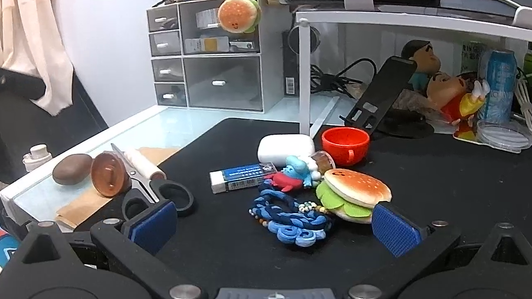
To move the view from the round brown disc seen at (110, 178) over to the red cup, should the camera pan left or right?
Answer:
Right.
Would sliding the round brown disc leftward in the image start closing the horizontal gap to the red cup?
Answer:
No.
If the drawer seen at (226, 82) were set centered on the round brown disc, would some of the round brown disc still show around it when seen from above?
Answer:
No.
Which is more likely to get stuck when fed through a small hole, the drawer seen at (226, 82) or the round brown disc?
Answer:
The drawer.
